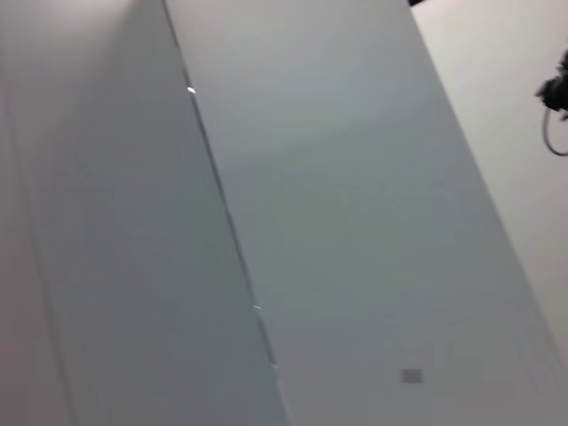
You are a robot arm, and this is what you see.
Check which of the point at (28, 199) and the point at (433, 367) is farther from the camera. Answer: the point at (433, 367)
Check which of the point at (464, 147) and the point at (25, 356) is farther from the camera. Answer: the point at (464, 147)
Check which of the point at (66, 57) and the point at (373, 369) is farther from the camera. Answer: the point at (373, 369)
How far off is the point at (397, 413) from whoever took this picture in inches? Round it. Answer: roughly 32 inches
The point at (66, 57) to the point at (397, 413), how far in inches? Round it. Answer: roughly 27 inches
